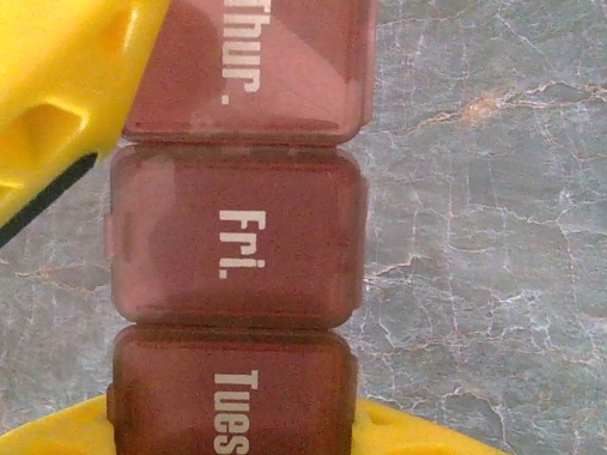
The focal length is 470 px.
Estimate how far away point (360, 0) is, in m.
0.068
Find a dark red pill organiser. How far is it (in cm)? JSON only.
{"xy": [228, 236], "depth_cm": 7.2}
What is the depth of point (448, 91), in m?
0.216
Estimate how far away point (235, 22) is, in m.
0.069
